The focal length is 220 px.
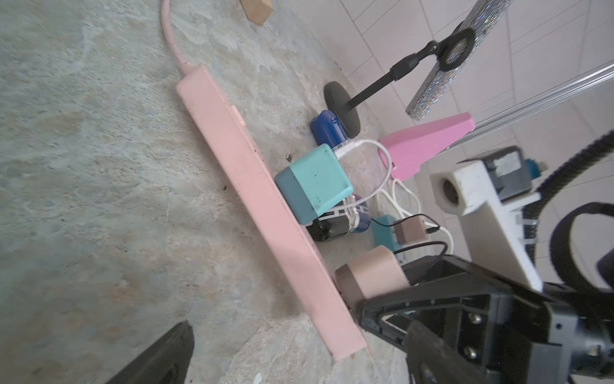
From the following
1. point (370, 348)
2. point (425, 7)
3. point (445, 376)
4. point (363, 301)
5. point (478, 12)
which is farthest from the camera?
point (425, 7)

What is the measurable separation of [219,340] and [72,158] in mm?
135

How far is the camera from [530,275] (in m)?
0.154

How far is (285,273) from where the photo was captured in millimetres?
168

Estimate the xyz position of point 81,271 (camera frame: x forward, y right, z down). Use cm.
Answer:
(10.7, -11.5, 3.8)

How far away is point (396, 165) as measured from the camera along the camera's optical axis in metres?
0.593

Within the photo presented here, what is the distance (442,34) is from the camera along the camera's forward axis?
57.6 cm

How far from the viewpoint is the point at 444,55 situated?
1.249 feet

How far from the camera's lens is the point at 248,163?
0.163 meters

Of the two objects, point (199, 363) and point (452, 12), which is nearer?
point (199, 363)

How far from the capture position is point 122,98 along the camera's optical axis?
0.157m

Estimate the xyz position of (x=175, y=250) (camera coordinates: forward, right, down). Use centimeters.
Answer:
(14.3, -8.8, 3.6)

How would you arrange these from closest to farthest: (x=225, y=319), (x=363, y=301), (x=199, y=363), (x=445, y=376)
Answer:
(x=445, y=376), (x=199, y=363), (x=225, y=319), (x=363, y=301)

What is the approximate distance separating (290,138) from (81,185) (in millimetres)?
217

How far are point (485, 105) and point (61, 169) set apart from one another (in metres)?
0.987

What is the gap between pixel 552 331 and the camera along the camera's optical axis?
13.1 cm

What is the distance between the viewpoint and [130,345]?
0.350 feet

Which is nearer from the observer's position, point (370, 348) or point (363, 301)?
point (363, 301)

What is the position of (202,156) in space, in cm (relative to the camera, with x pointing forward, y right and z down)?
(18.8, -9.0, -2.8)

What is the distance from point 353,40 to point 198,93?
1.725ft

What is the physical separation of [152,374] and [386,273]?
154mm

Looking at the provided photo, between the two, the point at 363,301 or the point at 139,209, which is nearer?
the point at 139,209

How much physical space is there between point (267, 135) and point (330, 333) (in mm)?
202
